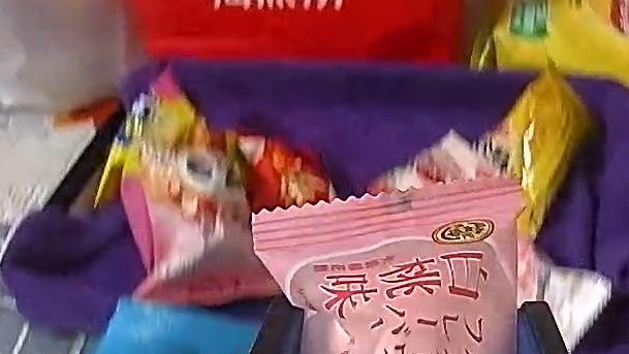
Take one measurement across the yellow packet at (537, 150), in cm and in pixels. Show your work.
Actual size ≈ 4.5 cm
Edge pixels: (495, 129), (568, 167)
Size in pixels = √((568 − 495)² + (167 − 129)²) = 82 px
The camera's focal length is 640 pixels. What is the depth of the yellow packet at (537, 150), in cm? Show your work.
Depth = focal length × actual size ÷ size in pixels = 640 × 4.5 ÷ 82 = 35.1 cm
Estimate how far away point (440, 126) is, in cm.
40.3
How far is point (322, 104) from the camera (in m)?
0.423
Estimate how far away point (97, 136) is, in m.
0.380
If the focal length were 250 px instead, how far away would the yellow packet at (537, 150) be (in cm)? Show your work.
Depth = focal length × actual size ÷ size in pixels = 250 × 4.5 ÷ 82 = 13.7 cm
